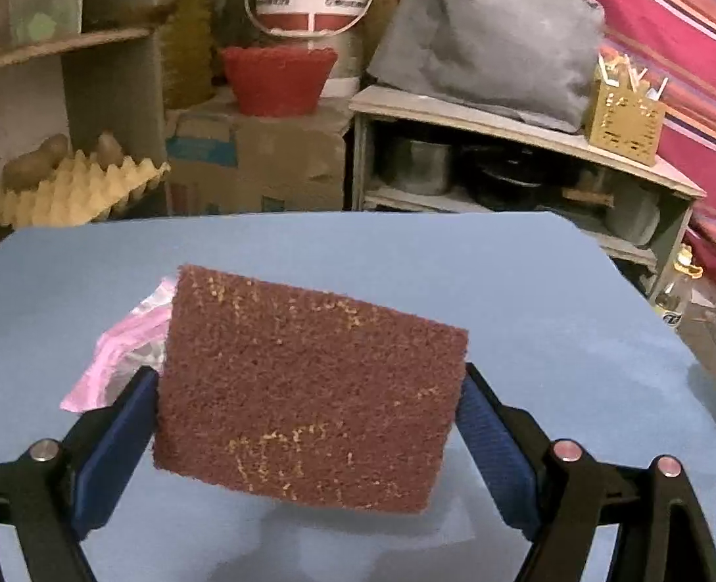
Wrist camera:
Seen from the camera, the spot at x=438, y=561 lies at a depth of seventeen centimetres.
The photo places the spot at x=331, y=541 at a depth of eighteen centimetres.
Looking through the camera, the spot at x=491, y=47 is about sixty-six centimetres away.
